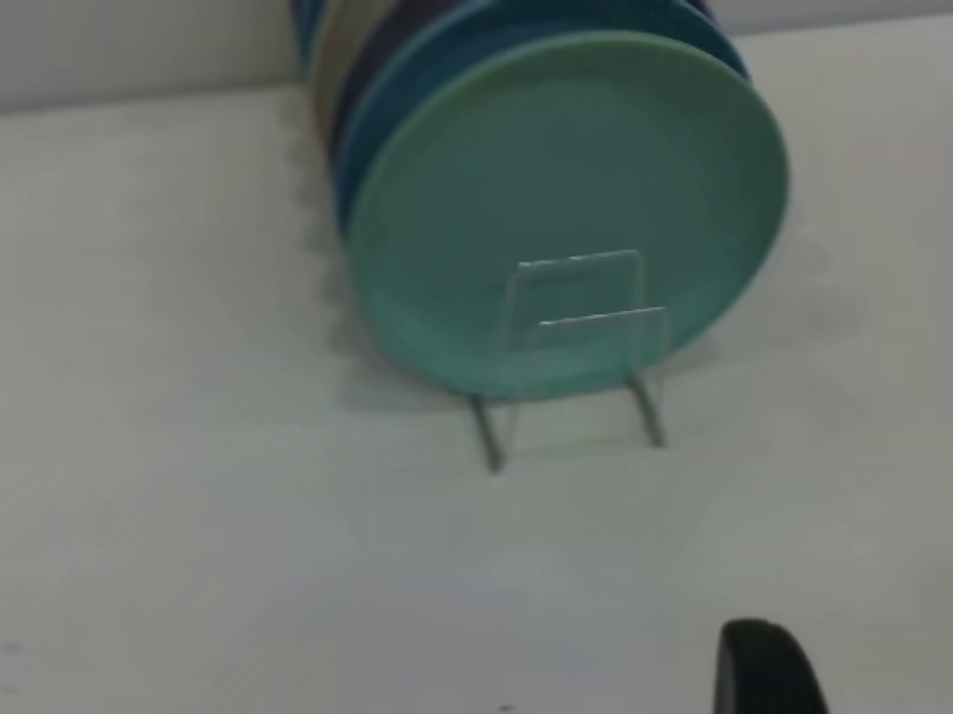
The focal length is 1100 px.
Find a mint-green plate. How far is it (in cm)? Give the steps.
Pixel: (608, 140)
Opposite edges: (374, 332), (758, 96)
Apparent size = √((758 - 374)² + (332 - 96)²) = 451 px
True size ≈ 19.5 cm
Depth = focal length · true size / apparent size = 1100 · 19.5 / 451 = 47.6 cm
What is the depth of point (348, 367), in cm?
57.1
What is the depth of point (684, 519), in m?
0.527
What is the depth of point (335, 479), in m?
0.532
